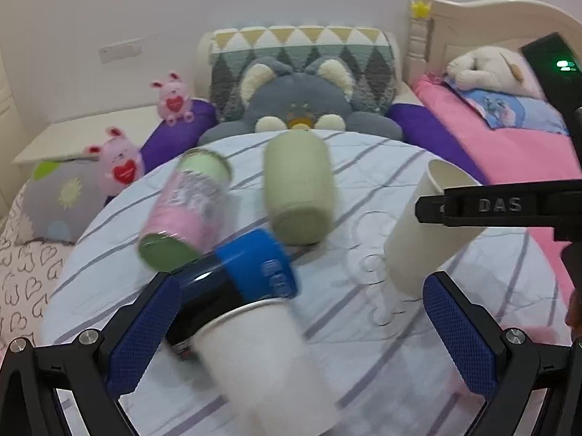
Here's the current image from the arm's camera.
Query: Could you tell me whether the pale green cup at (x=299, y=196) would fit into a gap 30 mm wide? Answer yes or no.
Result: no
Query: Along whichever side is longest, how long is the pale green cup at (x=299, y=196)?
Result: 122 mm
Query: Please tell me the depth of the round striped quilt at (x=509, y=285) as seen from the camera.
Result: 222 mm
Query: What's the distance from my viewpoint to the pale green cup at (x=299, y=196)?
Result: 251 mm
